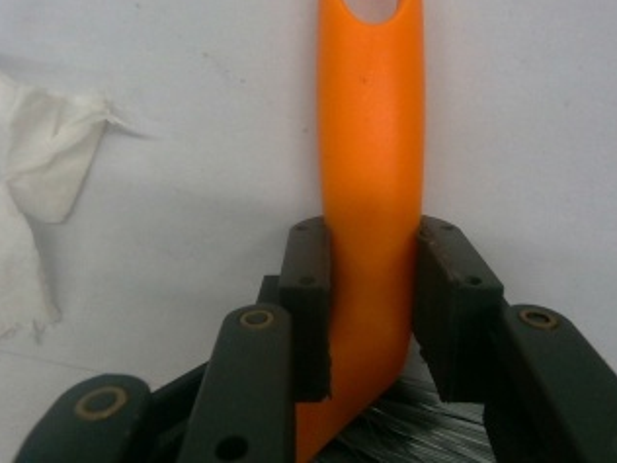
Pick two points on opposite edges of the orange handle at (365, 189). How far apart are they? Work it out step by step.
True size ≈ 8.1 cm
Edges: (353, 418), (374, 20)
Size in pixels = sqrt((374 - 353)^2 + (418 - 20)^2) = 399 px
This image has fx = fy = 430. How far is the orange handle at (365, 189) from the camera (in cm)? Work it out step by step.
Distance from the camera = focal length * true size / size in pixels = 430 * 8.1 / 399 = 8.7 cm
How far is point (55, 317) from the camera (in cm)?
11.0
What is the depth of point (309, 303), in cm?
7.1
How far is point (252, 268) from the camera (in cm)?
11.1
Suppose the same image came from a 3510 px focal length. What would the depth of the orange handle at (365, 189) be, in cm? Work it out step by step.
Distance from the camera = focal length * true size / size in pixels = 3510 * 8.1 / 399 = 71.3 cm
